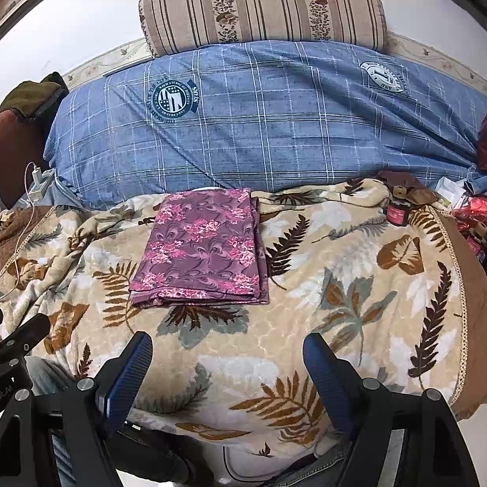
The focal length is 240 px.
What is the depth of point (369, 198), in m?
0.489
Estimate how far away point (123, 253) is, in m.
0.505
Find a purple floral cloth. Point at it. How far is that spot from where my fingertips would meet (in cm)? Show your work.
Where the fingertips would meet: at (227, 336), depth ≈ 12.9 cm
Purple floral cloth: at (204, 253), depth ≈ 41.2 cm
Ahead = object depth − fingertip depth = 41.2 − 12.9 = 28.3 cm
Right of the fingertips ≈ -3.7 cm
Down from the fingertips ≈ -6.4 cm
Total distance = √(ahead² + right² + down²) = √(28.3² + (-3.7)² + (-6.4)²) = 29.2 cm
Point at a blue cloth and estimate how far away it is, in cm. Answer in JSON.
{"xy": [285, 114], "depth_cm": 50.7}
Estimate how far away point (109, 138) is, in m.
0.595
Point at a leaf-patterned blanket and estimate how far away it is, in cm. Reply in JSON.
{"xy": [381, 289], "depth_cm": 34.3}
